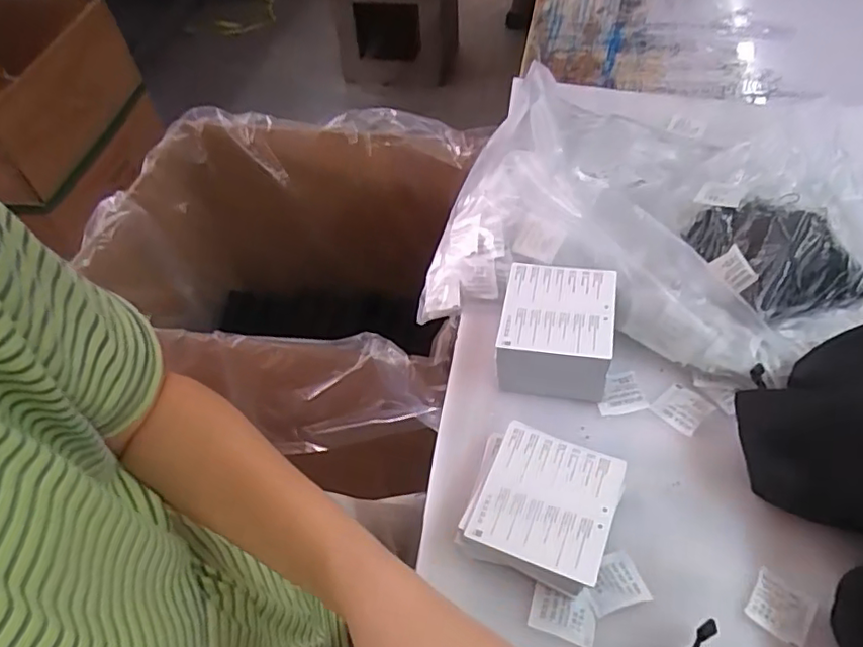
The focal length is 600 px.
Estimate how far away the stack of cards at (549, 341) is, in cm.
51.9
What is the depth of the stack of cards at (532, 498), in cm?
43.8
